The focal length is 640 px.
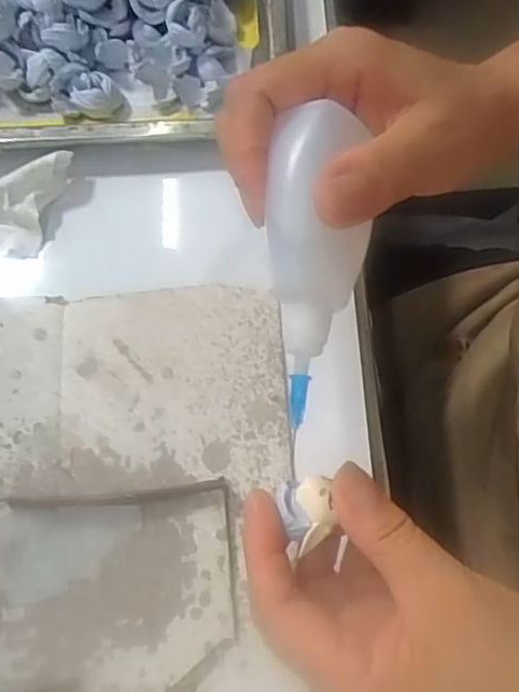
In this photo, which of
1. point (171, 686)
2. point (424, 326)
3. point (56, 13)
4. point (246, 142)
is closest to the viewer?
point (246, 142)

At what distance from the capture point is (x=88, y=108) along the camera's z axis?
374 mm

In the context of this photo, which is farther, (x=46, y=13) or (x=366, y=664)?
(x=46, y=13)

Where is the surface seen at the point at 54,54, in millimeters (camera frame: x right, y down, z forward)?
(-115, -163, 374)

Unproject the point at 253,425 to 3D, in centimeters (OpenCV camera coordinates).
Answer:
(-0.3, 3.8, 30.4)

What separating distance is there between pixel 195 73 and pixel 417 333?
0.220m

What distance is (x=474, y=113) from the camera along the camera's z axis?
0.224 meters

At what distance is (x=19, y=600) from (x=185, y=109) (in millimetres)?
272

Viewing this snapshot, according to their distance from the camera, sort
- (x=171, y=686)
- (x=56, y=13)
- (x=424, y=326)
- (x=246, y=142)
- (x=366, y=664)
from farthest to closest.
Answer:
1. (x=424, y=326)
2. (x=56, y=13)
3. (x=171, y=686)
4. (x=246, y=142)
5. (x=366, y=664)

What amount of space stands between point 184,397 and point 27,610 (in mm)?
117

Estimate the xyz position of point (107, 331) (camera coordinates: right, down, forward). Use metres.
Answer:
(-0.077, -0.007, 0.327)

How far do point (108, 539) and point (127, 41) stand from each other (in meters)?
0.278

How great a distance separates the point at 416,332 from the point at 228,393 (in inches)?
7.49

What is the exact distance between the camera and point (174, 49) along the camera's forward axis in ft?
1.228

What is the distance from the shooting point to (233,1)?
39.2cm

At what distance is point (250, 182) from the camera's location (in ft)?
0.720

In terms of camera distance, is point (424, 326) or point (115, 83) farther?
point (424, 326)

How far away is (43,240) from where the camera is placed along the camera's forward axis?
350 mm

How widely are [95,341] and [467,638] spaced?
220 mm

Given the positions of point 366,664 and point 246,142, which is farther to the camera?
point 246,142

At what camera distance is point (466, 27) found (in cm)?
176.4

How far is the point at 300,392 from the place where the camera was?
0.208m

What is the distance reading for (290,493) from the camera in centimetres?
22.8
